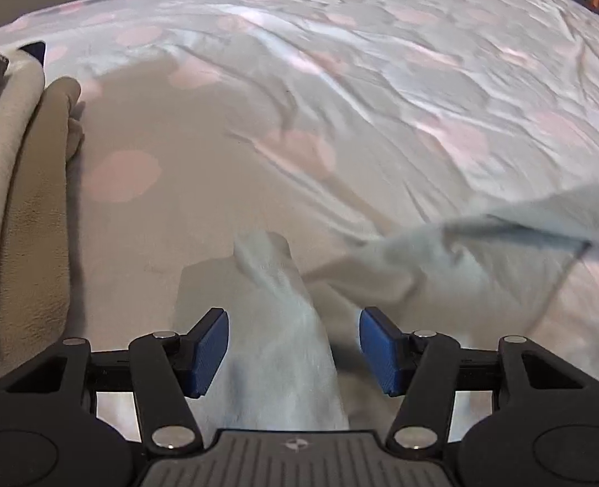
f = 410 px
proximity winner the cloth at pixel (570, 231) vs the surface at (327, 176) - the cloth at pixel (570, 231)
est. distance the surface at (519, 119) to the cloth at pixel (570, 231) - 19.2 centimeters
depth at the surface at (519, 119) - 39.7 centimeters
depth order the surface at (483, 254) vs the surface at (87, 141) - farther - the surface at (87, 141)
distance camera to the surface at (410, 292) - 24.8 centimeters
Euclidean distance the surface at (421, 77) to the surface at (483, 254) - 27.5 centimeters
the surface at (312, 73) z distance from camera - 43.9 centimeters
depth reading for the surface at (421, 77) - 44.7 centimeters
